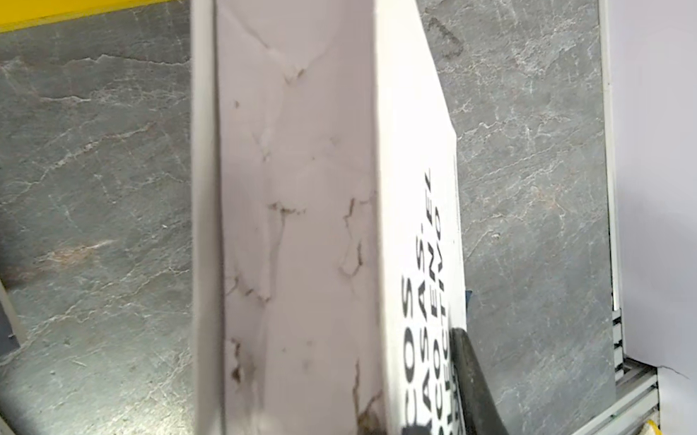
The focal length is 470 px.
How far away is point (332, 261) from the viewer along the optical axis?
9.5 cm

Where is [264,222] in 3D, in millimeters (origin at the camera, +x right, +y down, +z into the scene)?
(-16, 1, 99)

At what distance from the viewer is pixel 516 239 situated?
466mm

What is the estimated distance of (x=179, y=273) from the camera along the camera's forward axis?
320 millimetres

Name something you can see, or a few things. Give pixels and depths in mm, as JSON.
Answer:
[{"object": "white book", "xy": [299, 210], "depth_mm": 97}]

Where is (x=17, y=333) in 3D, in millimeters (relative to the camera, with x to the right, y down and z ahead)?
(-158, 51, 246)

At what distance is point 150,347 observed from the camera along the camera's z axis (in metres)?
0.32

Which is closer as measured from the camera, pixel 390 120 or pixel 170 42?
pixel 390 120

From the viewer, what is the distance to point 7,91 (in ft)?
0.89

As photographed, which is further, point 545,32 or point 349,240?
point 545,32

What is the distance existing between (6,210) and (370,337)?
0.868 feet

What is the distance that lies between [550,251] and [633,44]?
0.25m

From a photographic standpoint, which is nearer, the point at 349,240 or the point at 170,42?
the point at 349,240

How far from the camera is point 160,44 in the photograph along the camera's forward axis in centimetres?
30.1

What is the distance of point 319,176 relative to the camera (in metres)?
0.10

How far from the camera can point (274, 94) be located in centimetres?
9.9

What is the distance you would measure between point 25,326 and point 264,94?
25.8cm

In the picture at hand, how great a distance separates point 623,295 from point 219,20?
0.66 metres
